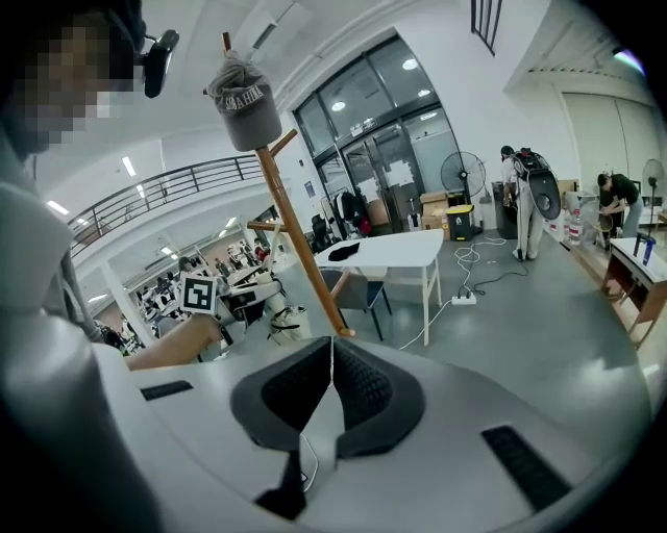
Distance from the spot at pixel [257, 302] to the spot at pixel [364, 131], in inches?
159.6 inches.
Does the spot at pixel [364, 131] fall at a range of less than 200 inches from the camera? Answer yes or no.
Yes.
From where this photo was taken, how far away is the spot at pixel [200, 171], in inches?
114.8 inches.
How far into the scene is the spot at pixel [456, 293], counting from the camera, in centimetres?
134.9 centimetres.
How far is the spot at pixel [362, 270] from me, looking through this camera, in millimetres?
1460 millimetres.
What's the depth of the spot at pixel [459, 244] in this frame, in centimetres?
216.2 centimetres.
